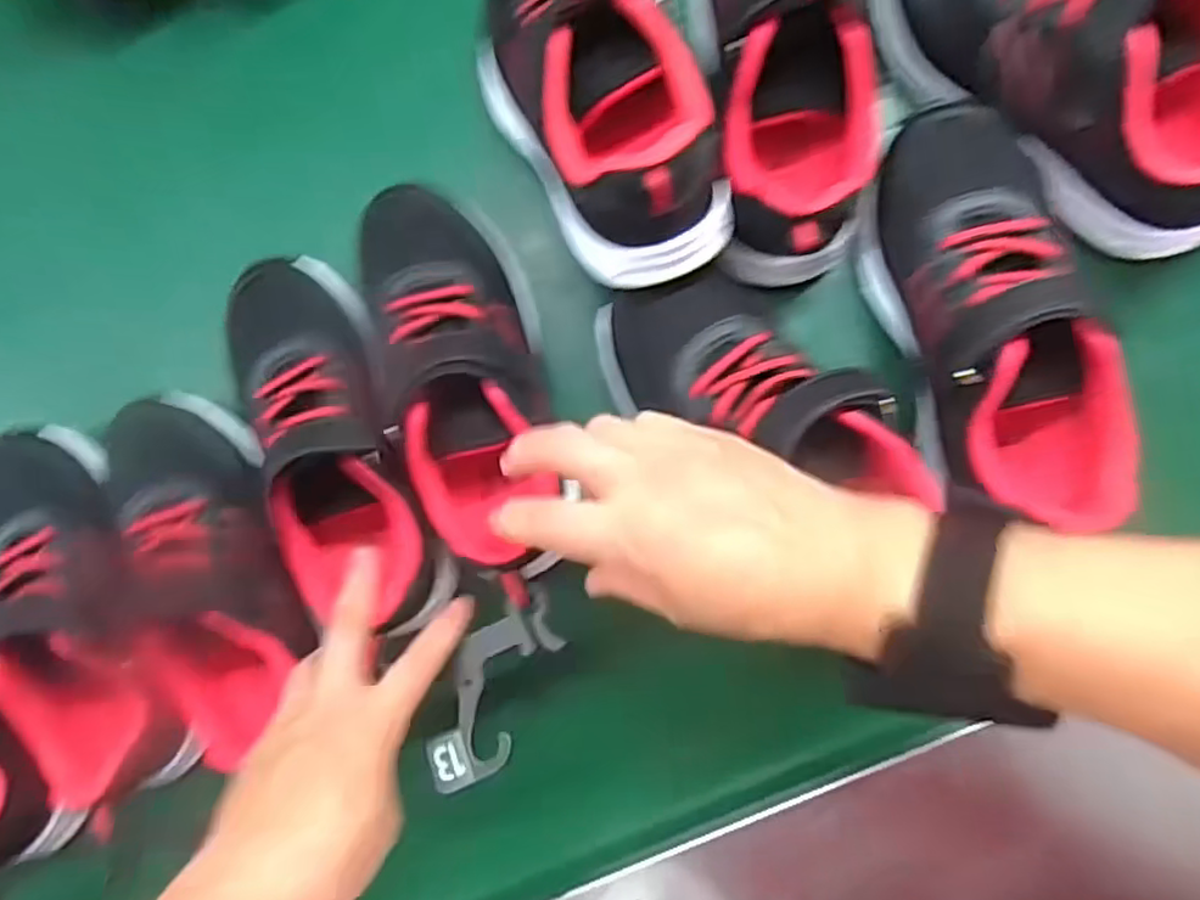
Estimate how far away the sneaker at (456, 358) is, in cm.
37.8
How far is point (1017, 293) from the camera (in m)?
0.314
